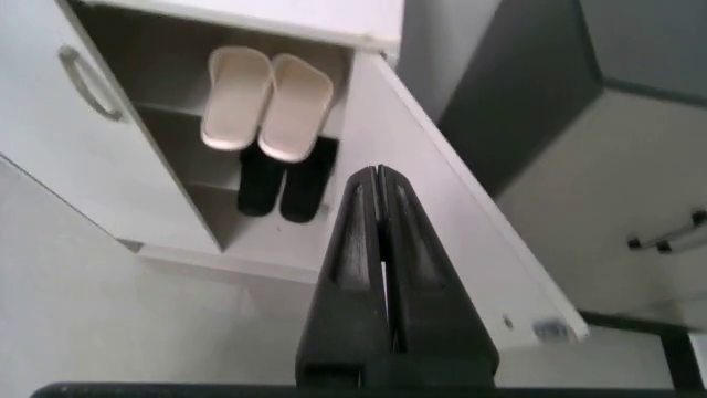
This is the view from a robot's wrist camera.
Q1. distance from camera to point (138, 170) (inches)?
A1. Approximately 23.7 in

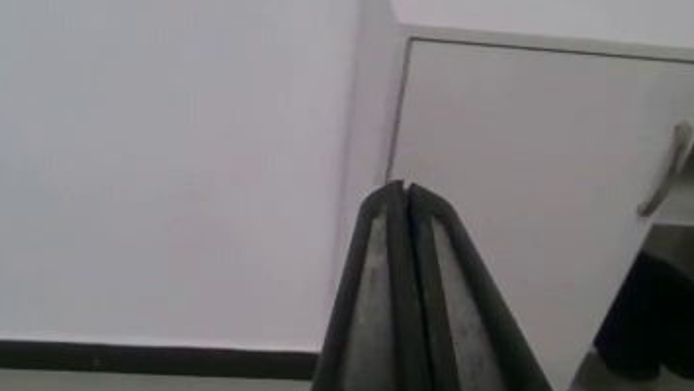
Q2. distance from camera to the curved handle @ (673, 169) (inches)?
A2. Approximately 21.2 in

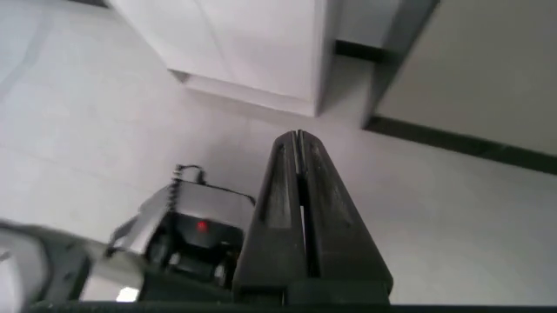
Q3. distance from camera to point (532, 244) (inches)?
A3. Approximately 39.6 in

